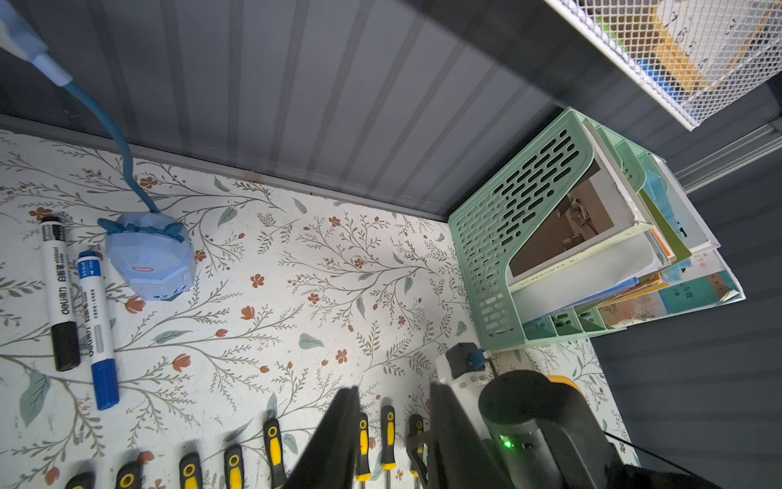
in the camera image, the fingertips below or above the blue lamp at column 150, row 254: Below
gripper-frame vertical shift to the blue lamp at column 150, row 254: Down 0.9 in
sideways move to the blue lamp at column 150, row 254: Left 8.0 in
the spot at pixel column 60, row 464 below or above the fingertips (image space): Below
